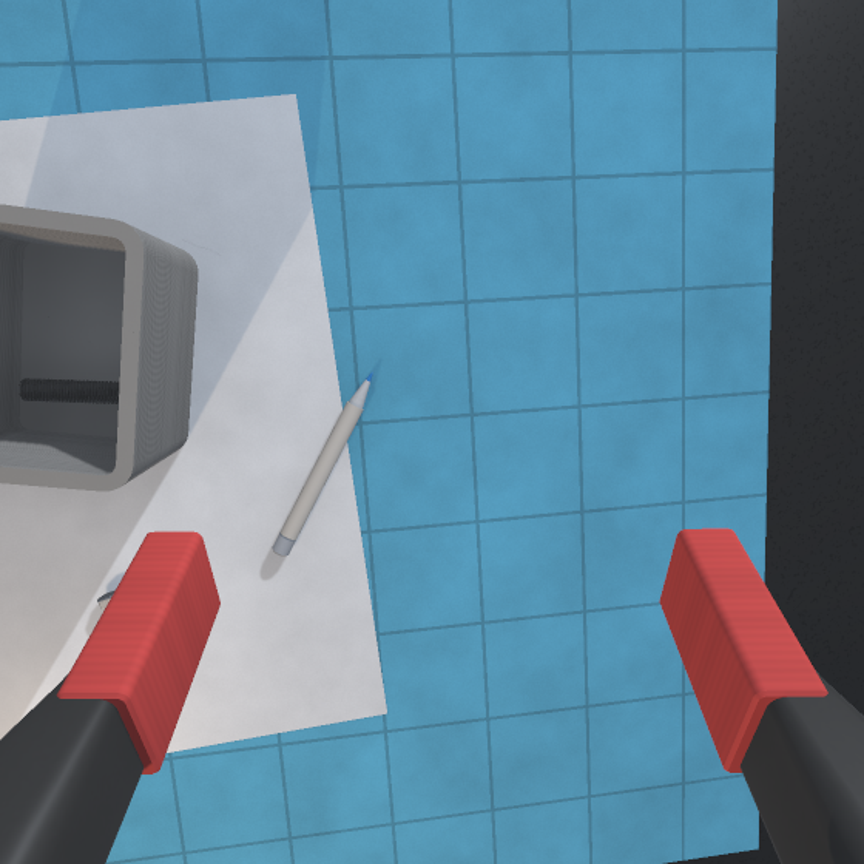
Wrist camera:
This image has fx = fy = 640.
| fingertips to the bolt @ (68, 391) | 226 millimetres |
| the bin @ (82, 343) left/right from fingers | left: 156 millimetres |
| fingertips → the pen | 191 millimetres |
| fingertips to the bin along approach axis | 175 millimetres |
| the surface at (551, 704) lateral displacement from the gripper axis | right: 61 millimetres |
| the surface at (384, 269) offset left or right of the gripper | left: 24 millimetres |
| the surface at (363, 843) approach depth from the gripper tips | 83 millimetres |
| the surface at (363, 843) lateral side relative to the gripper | left |
